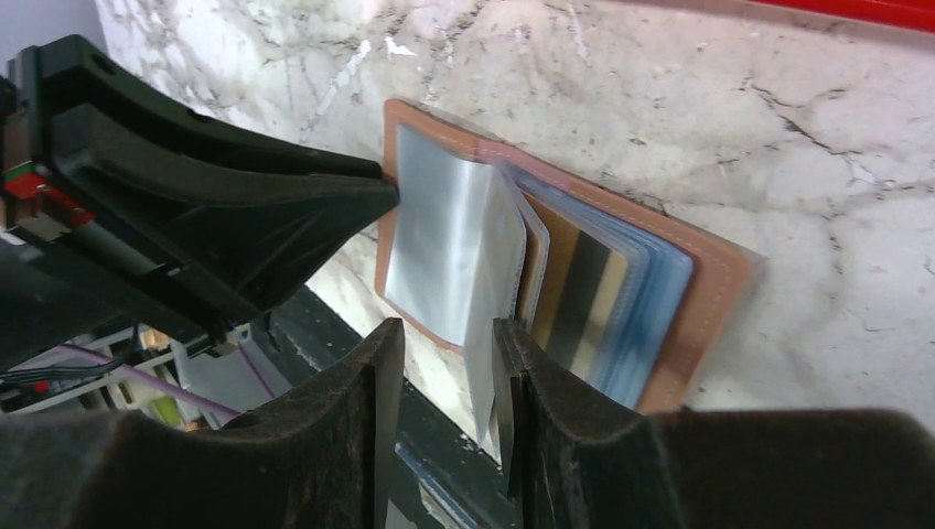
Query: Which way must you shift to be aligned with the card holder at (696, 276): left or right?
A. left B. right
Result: B
